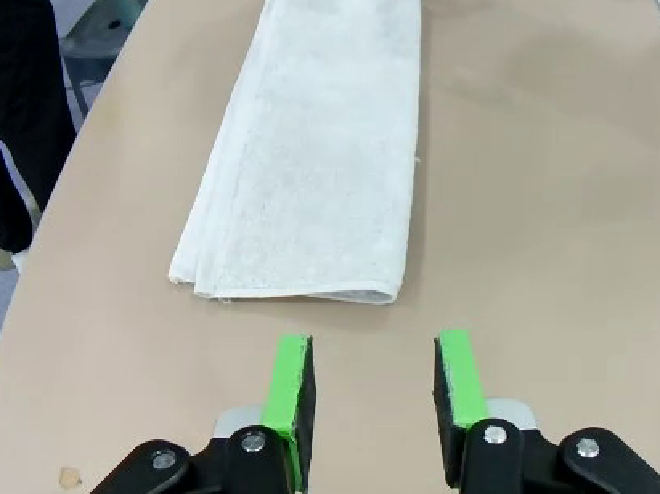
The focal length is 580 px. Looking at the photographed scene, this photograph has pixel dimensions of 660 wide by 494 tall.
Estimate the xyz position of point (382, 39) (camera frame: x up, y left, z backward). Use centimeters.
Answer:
(20.5, -5.1, -54.9)

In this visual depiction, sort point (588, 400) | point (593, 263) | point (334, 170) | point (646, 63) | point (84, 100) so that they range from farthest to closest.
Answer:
point (84, 100), point (646, 63), point (334, 170), point (593, 263), point (588, 400)

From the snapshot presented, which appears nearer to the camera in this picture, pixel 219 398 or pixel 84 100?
pixel 219 398

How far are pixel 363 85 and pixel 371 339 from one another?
24.3 centimetres

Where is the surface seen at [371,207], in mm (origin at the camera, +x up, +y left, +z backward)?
(30, -32, -448)

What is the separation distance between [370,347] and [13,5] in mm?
789

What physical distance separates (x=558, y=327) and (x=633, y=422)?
0.284ft

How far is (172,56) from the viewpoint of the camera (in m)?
0.572

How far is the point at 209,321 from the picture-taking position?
417 mm

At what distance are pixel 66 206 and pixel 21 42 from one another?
1.710 feet

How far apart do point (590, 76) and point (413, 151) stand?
201 mm

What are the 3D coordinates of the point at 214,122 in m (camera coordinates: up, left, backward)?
(0.112, 0.106, -0.515)

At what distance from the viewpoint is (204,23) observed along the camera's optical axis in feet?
1.948

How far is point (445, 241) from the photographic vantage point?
1.410 ft

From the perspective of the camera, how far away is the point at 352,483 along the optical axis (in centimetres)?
34.9

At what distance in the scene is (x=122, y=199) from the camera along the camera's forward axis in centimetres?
48.2

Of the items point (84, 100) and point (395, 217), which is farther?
point (84, 100)

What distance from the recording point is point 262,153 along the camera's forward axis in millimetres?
488

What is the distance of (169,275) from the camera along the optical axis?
17.17 inches

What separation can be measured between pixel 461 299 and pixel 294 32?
329 millimetres

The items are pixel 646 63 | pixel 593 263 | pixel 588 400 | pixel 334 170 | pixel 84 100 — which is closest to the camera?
pixel 588 400

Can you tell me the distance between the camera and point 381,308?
40.9cm

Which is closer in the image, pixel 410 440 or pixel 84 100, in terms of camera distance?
pixel 410 440
